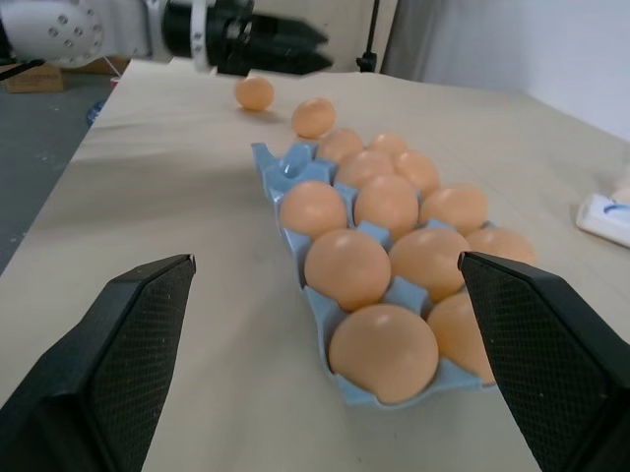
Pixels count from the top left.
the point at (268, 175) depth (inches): 12
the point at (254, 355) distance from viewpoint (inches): 8
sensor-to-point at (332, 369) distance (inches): 7
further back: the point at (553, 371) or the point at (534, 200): point at (534, 200)
